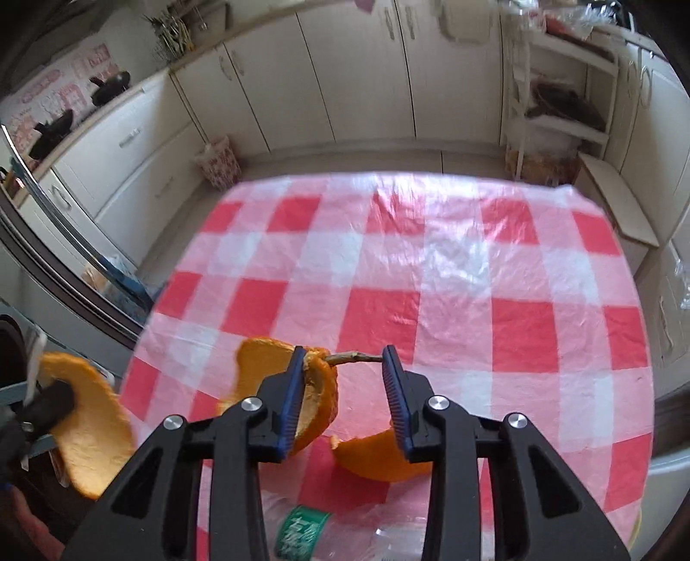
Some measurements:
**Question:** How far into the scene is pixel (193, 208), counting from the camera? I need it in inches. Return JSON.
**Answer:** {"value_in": 46.5}

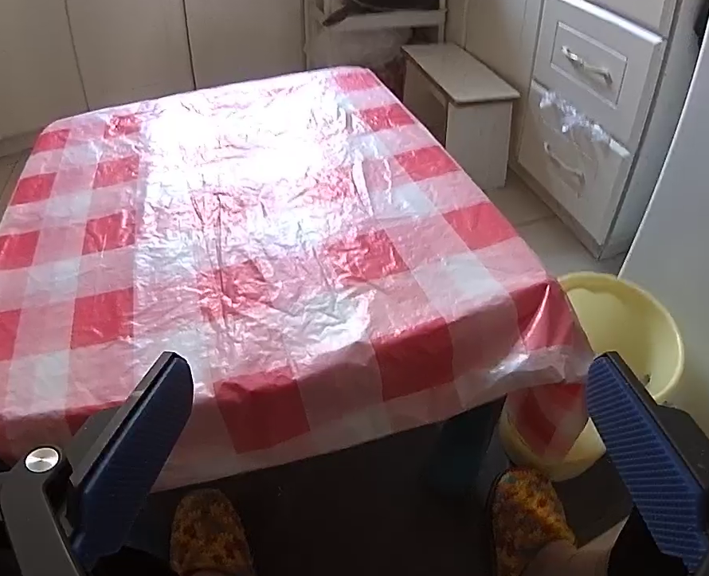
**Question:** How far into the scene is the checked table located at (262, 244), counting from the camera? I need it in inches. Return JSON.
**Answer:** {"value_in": 15.9}

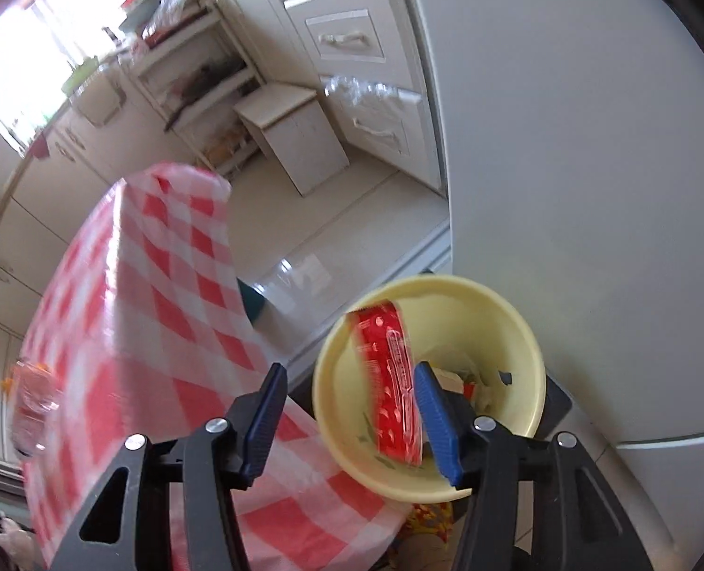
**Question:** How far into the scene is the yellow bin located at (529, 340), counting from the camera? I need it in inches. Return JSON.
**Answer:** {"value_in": 8.7}

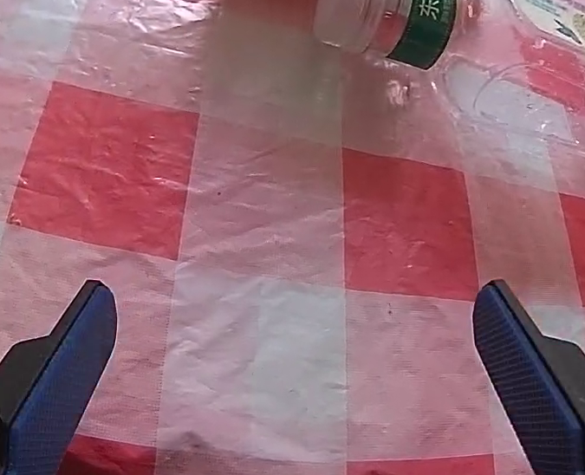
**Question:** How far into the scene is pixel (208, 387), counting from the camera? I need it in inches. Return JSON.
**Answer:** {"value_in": 5.7}

